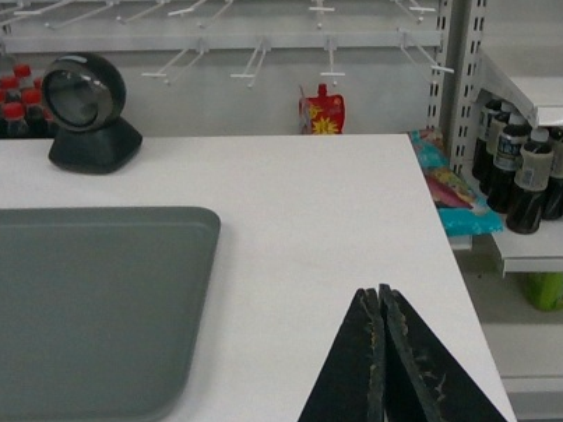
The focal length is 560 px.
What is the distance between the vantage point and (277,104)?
118.6cm

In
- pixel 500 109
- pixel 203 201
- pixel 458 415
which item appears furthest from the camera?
pixel 500 109

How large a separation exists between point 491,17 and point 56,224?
0.905 metres

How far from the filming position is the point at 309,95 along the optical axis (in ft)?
3.845

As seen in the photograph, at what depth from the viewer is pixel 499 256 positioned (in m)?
1.000

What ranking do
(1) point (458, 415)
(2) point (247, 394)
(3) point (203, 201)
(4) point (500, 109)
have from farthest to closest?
(4) point (500, 109), (3) point (203, 201), (2) point (247, 394), (1) point (458, 415)

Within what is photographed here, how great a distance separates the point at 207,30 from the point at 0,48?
16.21 inches

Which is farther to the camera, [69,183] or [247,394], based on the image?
[69,183]

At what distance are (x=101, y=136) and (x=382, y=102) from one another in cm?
68.1

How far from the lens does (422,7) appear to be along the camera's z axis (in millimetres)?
1068

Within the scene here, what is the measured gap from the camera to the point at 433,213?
0.588 m

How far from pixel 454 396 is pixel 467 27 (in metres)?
1.147

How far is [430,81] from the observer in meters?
1.154

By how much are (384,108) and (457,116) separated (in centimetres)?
16.2

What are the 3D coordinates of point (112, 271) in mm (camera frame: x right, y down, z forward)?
(-151, 54, 517)

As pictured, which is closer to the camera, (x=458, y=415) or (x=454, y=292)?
(x=458, y=415)

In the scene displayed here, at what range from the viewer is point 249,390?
40.5 cm

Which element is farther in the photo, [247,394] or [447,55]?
[447,55]

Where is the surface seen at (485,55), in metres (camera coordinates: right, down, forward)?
(0.403, -0.308, 1.060)

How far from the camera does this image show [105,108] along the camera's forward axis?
646 mm

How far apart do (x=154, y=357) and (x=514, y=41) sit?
0.982 metres

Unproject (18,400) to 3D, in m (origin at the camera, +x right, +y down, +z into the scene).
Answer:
(-0.181, 0.131, 0.407)

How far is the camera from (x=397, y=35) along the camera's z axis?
3.590 ft
